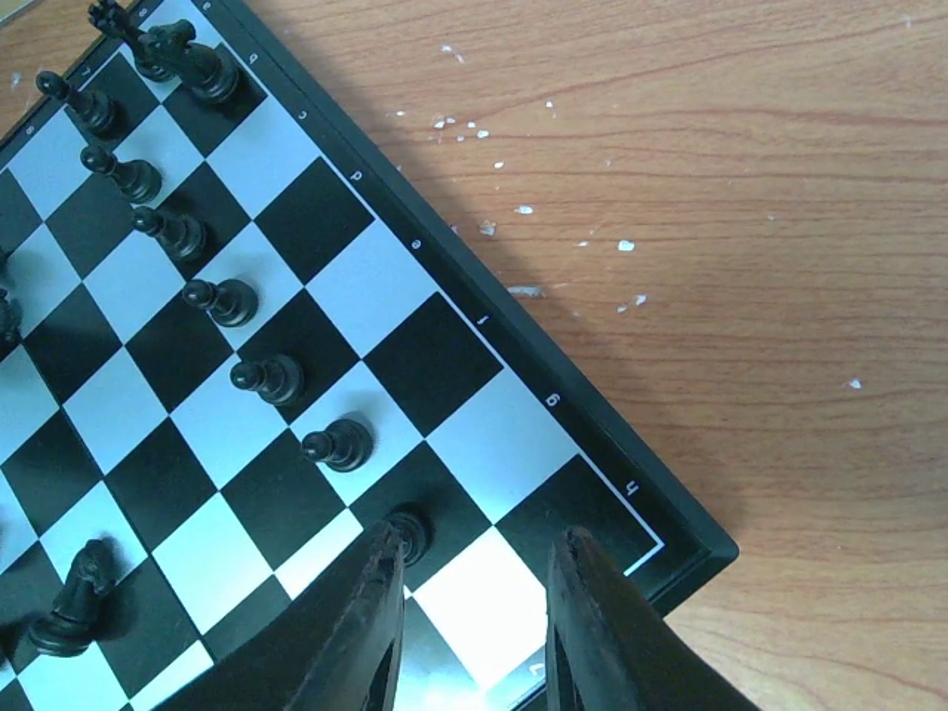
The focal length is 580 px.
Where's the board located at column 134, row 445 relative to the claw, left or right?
Left.
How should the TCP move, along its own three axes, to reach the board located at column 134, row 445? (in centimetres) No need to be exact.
12 centimetres to the left, 4 centimetres down, 9 centimetres forward.
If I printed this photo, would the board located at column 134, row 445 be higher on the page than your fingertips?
Yes.
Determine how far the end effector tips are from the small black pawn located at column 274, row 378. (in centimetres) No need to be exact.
Approximately 10 centimetres.
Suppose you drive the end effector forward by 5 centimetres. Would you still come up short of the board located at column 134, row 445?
Yes.
